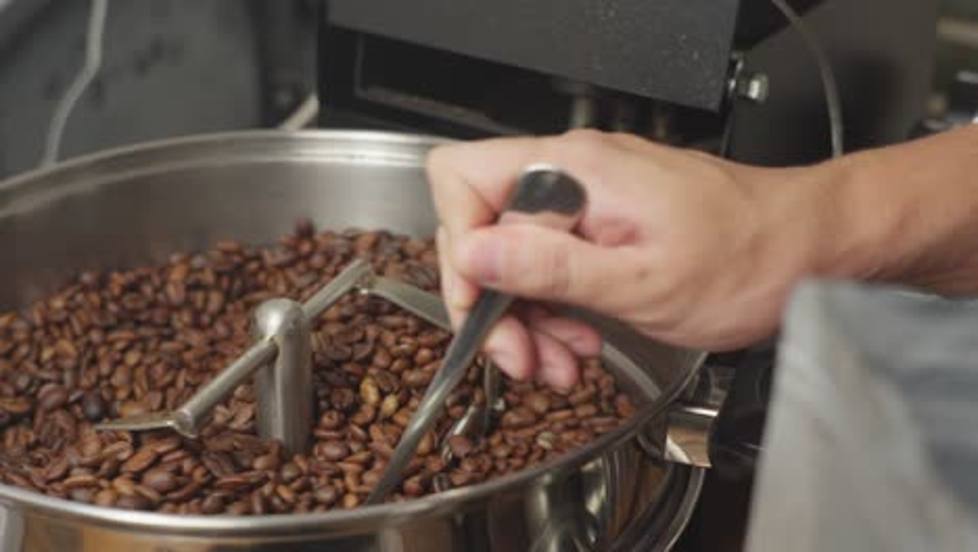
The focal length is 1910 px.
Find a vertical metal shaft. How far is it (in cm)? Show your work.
Position in the image: (285, 375)
Endpoints: (283, 300), (289, 452)
Apparent span = sqrt((289 - 283)^2 + (452 - 300)^2) = 152 px
Real span: about 5.3 cm
Depth = focal length * real span / apparent span = 1910 * 5.3 / 152 = 66.6 cm
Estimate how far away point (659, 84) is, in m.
0.707
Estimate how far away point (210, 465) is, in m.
0.654
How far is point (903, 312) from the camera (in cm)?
35.2
